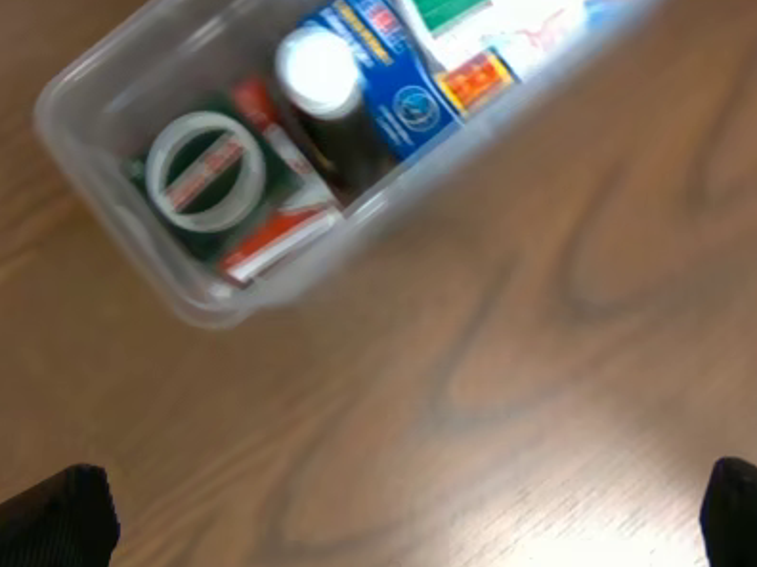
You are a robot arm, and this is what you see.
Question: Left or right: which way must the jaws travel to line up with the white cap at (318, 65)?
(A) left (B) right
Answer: (A)

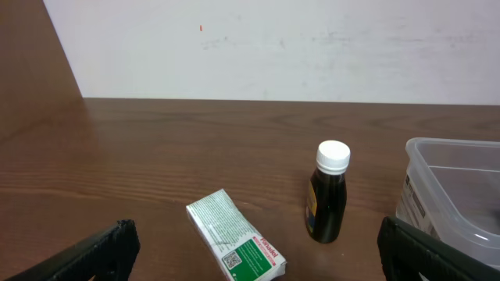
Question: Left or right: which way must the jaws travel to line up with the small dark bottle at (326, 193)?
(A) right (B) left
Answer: (A)

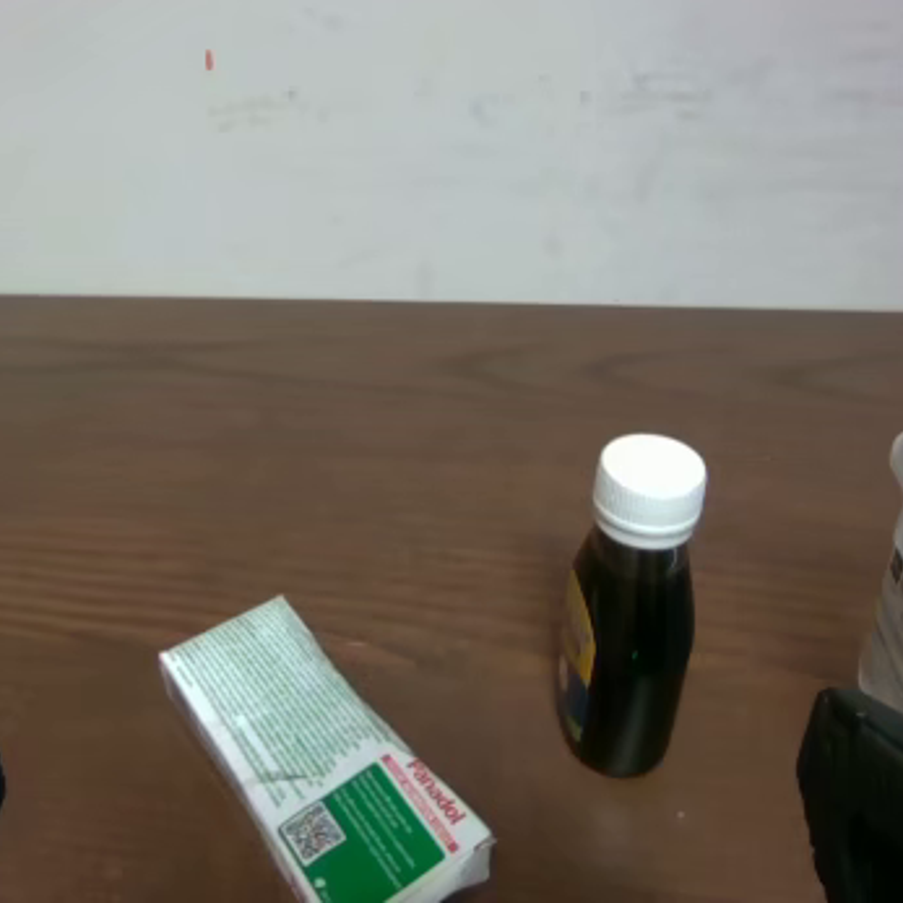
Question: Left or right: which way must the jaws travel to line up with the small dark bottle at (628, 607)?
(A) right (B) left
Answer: (A)

